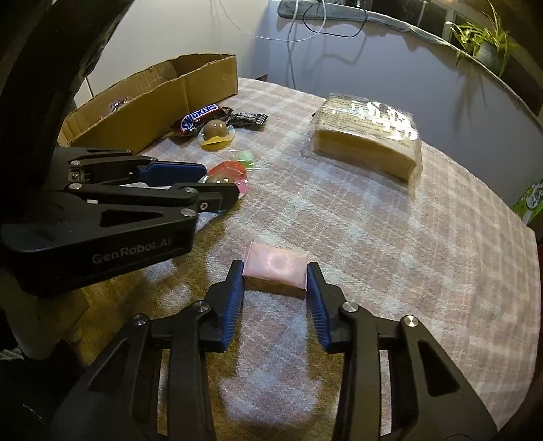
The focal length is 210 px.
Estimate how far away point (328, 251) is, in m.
0.136
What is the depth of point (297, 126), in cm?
22.4
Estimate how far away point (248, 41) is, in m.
0.504
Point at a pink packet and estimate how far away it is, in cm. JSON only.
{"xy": [266, 262], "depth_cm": 11.7}
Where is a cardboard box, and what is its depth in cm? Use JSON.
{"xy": [170, 89], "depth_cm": 18.0}
